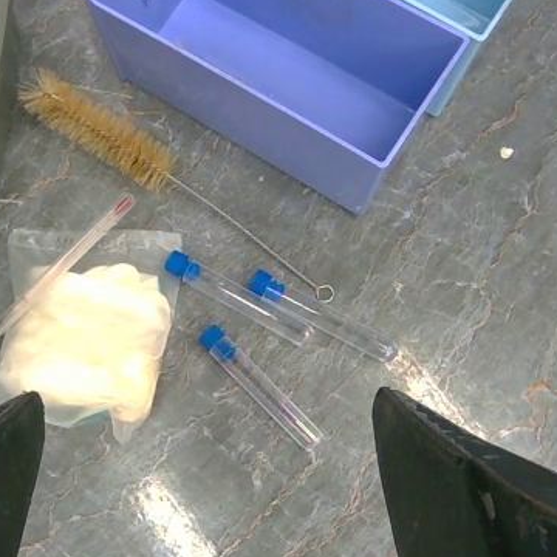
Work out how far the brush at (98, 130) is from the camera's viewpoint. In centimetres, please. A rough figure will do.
33
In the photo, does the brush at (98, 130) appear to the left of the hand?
Yes
